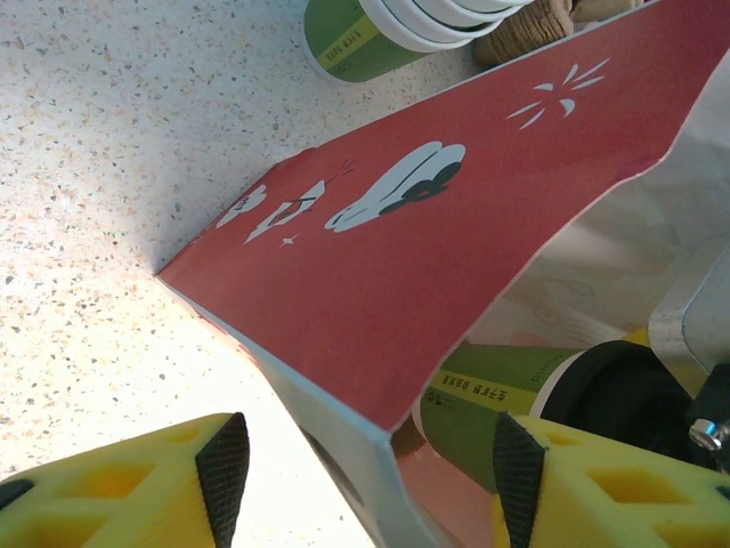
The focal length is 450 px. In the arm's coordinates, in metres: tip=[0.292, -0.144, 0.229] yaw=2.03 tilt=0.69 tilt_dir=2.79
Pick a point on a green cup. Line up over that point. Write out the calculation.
Green cup: at (356, 40)
Where the gripper would land: (196, 319)
Offset right in the picture ≈ 0.075 m
Offset up in the picture ≈ 0.163 m
Picture right, in the arm's axes = (cos(yaw), sin(yaw)) = (cos(2.03), sin(2.03)) = (-0.443, 0.896)
Picture up, in the arm's axes = (-sin(yaw), cos(yaw)) = (-0.896, -0.443)
Move = offset right × picture right + offset up × picture up = 0.075 × (-0.443, 0.896) + 0.163 × (-0.896, -0.443) = (-0.179, -0.005) m
Target = tip + move = (0.292, -0.144) + (-0.179, -0.005) = (0.113, -0.149) m
Distance to move = √((-0.179)² + (-0.005)²) = 0.179 m
Already lined up (within 0.02 m)? 0.179 ≥ 0.02, so no
